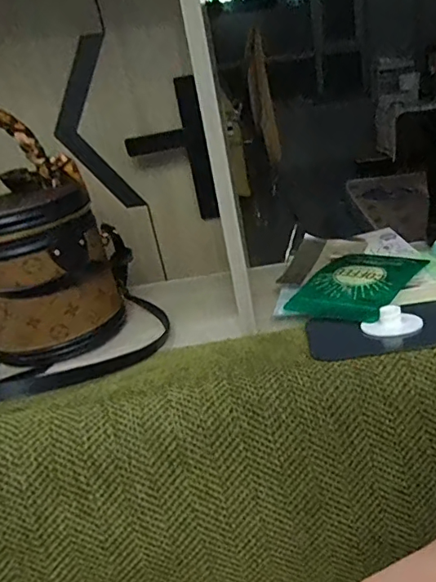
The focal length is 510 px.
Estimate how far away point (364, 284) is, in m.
0.59
